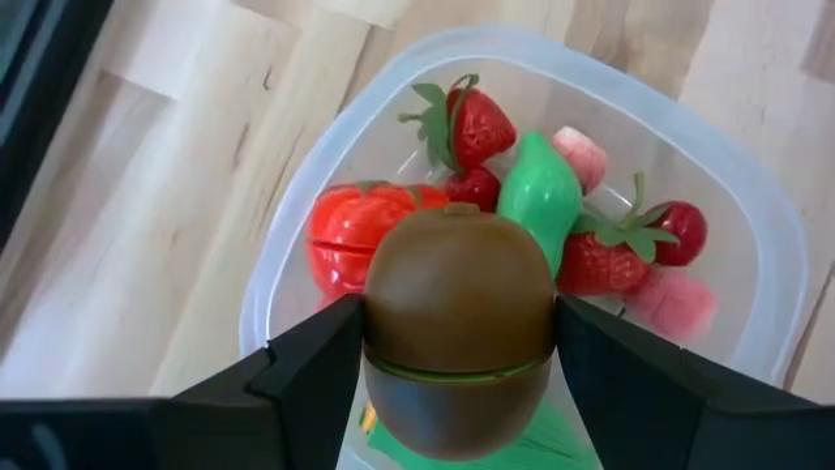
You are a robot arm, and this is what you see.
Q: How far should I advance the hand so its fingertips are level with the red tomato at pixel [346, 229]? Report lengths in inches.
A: Around 1.6 in
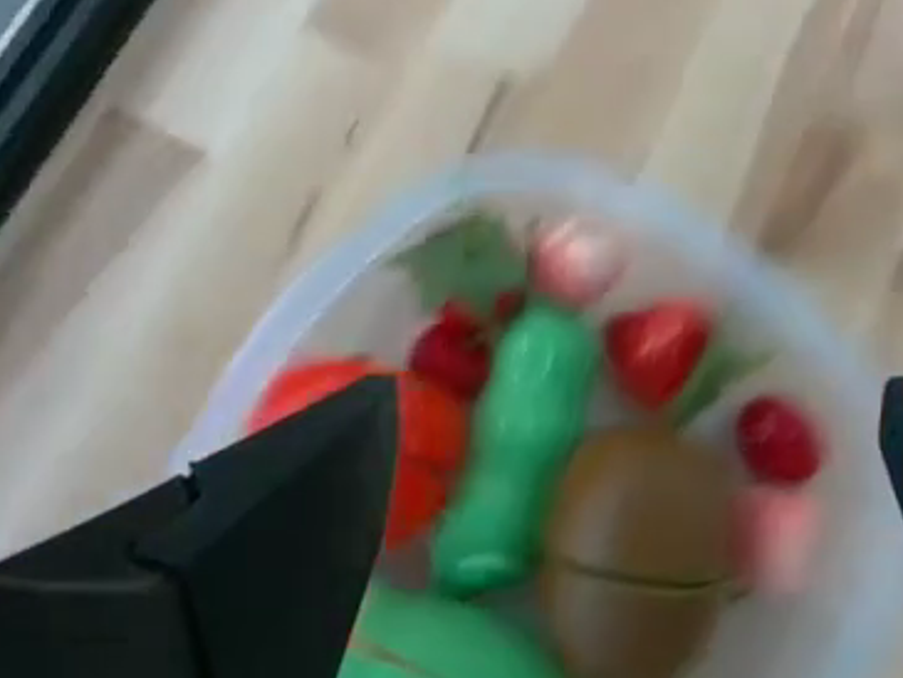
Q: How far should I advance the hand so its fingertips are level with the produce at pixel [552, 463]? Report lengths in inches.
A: Around 3.2 in
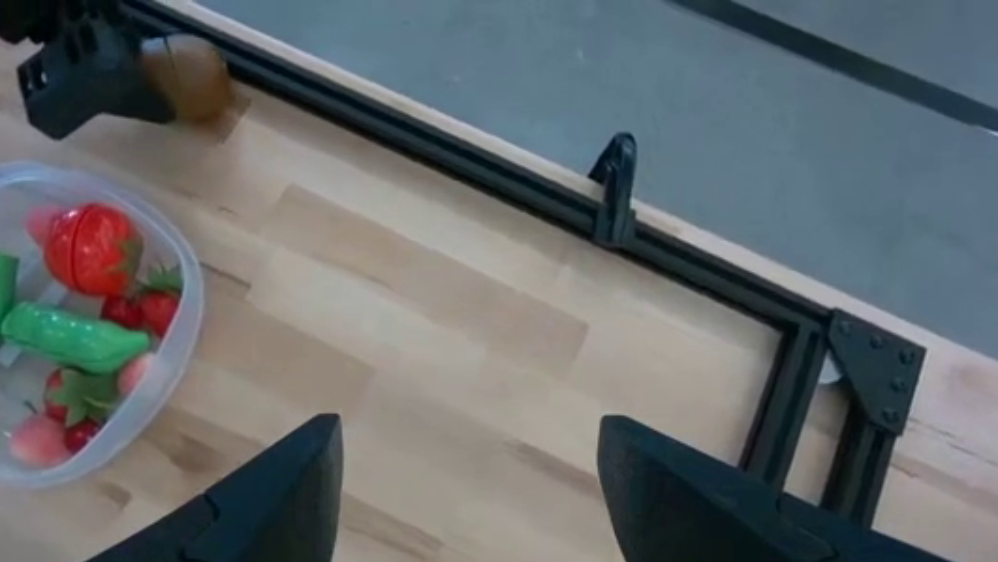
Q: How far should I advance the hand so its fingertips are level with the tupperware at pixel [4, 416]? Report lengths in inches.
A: Around 8.9 in
